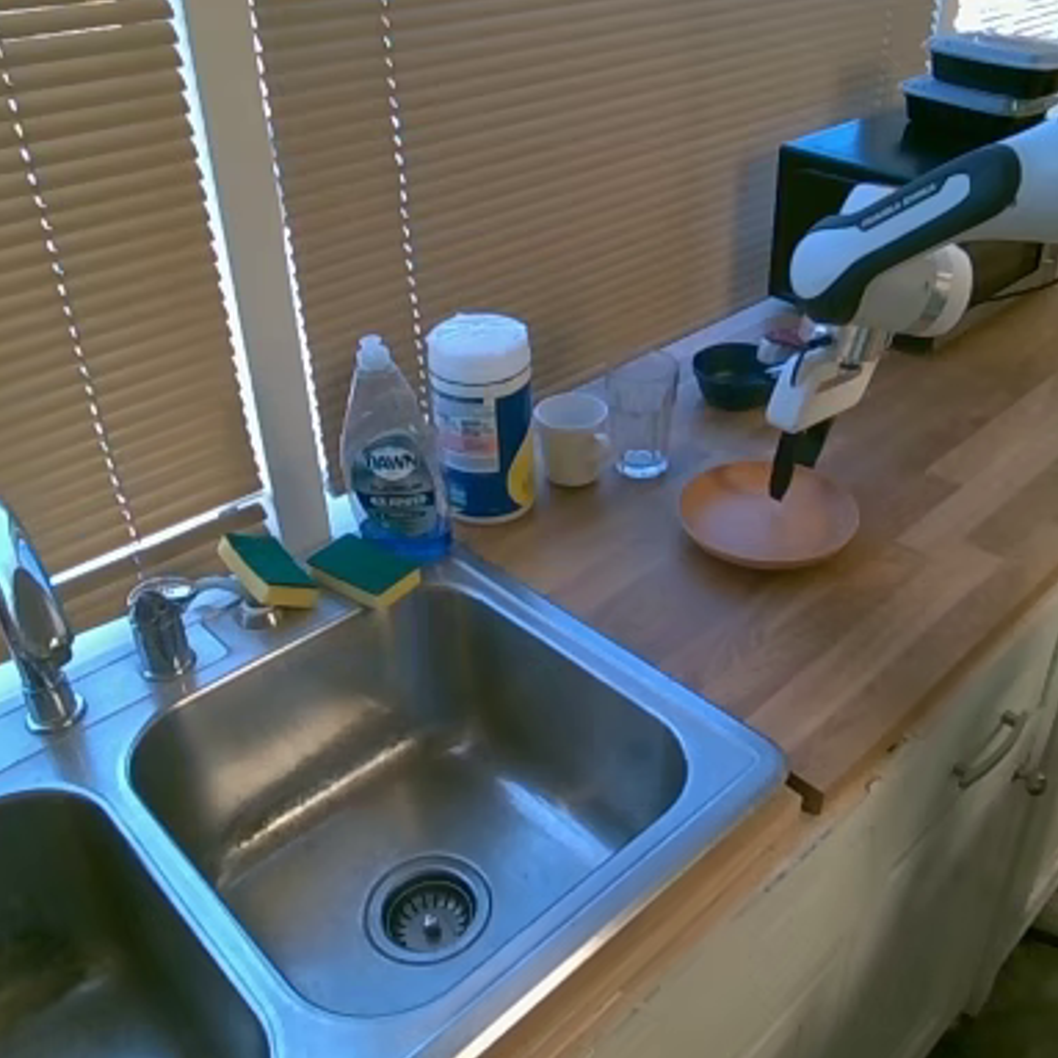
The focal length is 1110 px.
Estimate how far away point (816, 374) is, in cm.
111.1
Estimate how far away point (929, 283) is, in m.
1.017
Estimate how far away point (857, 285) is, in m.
0.980
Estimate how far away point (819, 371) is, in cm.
111.4
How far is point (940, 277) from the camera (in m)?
1.020
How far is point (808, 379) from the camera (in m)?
1.104
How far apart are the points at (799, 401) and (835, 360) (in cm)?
7.2
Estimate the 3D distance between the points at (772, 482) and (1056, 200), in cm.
45.8
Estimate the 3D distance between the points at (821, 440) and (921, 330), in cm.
22.1
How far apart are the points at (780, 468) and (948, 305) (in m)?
0.260
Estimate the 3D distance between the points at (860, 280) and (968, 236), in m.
0.105
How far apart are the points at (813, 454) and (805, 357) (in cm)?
17.7
